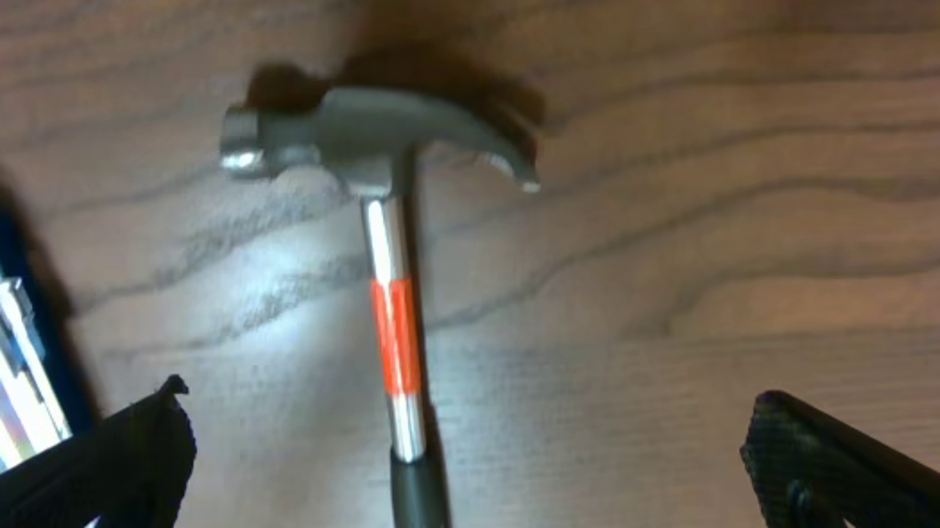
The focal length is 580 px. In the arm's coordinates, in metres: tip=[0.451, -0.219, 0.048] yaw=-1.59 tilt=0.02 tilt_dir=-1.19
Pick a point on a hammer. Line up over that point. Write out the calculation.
Hammer: at (358, 136)
Spot straight below the gripper: (459, 269)
Offset right in the image: about -0.021 m
Offset up in the image: about 0.039 m
Image right, in the arm's axes = (cos(yaw), sin(yaw)) = (cos(-1.59), sin(-1.59)) = (-0.019, -1.000)
Image up, in the arm's axes = (-sin(yaw), cos(yaw)) = (1.000, -0.019)
Move = offset right * image right + offset up * image up = -0.021 * (-0.019, -1.000) + 0.039 * (1.000, -0.019) = (0.039, 0.020) m
Target = tip + move = (0.451, -0.219) + (0.039, 0.020) = (0.490, -0.199) m
Distance to move = sqrt(0.039^2 + 0.020^2) = 0.044 m
Lined up before the move (within 0.02 m)? 0.044 >= 0.02, so no
